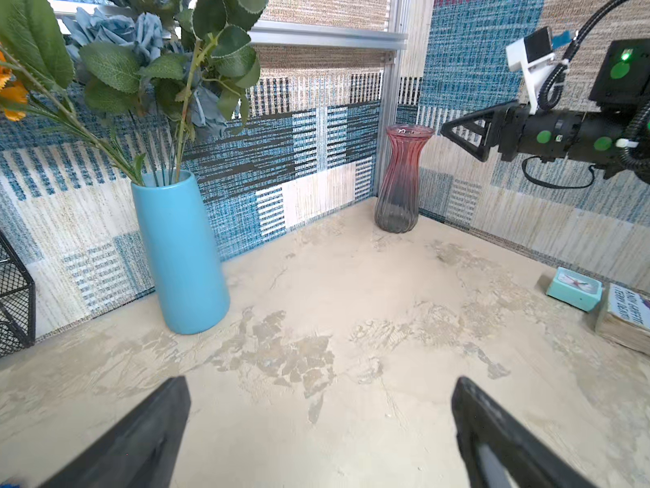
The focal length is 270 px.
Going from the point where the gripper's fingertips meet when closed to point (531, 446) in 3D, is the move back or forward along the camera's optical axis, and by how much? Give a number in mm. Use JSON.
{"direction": "back", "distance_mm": 26}

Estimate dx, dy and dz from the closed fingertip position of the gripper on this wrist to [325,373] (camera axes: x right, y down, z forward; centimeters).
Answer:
(0.3, 11.2, 27.2)

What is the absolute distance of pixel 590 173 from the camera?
20.33 inches

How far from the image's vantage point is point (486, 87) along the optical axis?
0.586 meters

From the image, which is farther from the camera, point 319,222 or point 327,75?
point 319,222

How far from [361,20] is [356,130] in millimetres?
226

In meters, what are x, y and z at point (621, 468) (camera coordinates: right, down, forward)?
(0.299, 0.210, 0.291)

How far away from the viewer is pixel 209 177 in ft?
1.697

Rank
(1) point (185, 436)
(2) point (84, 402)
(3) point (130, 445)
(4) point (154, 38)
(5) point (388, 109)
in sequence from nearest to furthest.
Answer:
(3) point (130, 445) < (4) point (154, 38) < (1) point (185, 436) < (2) point (84, 402) < (5) point (388, 109)

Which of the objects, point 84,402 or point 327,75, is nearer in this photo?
point 84,402

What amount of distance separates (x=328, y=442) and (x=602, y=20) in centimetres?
70.6

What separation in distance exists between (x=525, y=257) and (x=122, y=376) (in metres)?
0.738

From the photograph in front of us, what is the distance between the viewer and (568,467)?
64 mm

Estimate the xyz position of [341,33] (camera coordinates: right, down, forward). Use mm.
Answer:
(31, -389, 527)

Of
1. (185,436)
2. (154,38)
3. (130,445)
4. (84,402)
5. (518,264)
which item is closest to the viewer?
(130,445)

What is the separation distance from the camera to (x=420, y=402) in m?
0.339

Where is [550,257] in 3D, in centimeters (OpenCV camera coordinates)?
(49.3, 2.6, 61.3)

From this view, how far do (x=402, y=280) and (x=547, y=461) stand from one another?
465 mm

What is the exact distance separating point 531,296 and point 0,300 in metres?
0.807

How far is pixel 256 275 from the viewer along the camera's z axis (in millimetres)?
531

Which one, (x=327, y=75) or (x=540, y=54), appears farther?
(x=327, y=75)

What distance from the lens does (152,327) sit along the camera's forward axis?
42.5 cm

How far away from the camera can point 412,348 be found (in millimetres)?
401

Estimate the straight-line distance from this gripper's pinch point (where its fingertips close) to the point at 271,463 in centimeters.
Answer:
25.6

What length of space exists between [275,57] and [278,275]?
39.2cm

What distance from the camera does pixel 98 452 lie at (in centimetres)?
6.4

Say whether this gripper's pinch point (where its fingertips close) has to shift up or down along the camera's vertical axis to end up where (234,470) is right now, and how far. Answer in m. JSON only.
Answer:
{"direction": "down", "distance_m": 0.166}
